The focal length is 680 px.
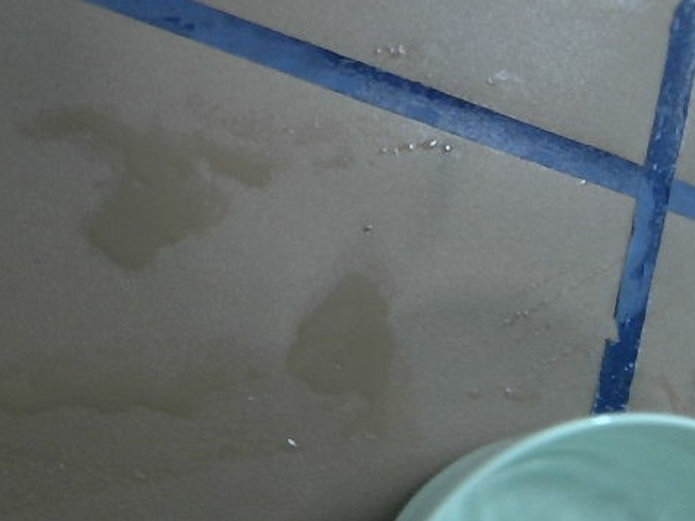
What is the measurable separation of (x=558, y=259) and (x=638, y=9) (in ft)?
0.26

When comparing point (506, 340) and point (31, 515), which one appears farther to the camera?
point (506, 340)

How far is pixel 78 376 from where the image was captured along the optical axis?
15.5 centimetres

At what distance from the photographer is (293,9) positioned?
0.574 feet

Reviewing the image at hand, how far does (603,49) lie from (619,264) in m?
0.06

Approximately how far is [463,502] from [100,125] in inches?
5.03

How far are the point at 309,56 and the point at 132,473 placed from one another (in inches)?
4.36

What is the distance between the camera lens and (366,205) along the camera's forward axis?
17.5 cm

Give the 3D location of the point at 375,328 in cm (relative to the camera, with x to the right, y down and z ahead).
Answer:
(0.7, 1.7, 17.2)

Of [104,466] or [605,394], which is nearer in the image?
[104,466]

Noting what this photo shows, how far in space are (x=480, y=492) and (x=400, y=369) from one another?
3.6cm

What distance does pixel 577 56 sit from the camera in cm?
19.4

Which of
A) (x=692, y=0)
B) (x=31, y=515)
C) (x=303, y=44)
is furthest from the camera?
(x=692, y=0)

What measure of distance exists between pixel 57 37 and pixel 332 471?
0.12 m

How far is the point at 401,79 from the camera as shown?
0.591ft

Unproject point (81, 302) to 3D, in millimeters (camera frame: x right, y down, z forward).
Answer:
(-62, 10, 156)

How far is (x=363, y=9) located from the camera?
18.0 cm

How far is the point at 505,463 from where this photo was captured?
6.71 inches

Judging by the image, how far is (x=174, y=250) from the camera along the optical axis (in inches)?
6.38

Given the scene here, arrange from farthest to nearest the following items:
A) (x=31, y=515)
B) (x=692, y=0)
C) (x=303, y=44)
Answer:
(x=692, y=0) → (x=303, y=44) → (x=31, y=515)

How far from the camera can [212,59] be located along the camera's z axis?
169mm

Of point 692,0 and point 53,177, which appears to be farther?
point 692,0

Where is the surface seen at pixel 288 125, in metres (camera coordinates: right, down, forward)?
(-0.015, -0.034, 0.172)
